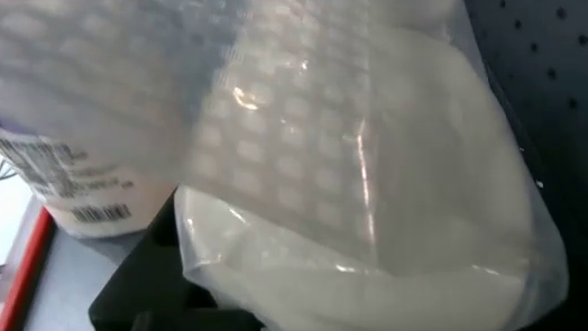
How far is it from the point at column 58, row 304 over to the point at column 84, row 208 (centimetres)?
I'd say 6.1 cm.
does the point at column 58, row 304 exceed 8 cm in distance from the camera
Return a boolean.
true
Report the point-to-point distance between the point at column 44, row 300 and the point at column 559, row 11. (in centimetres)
About 32.3 cm, straight-line.
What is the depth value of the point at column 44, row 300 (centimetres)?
Somewhere near 20.7 cm.
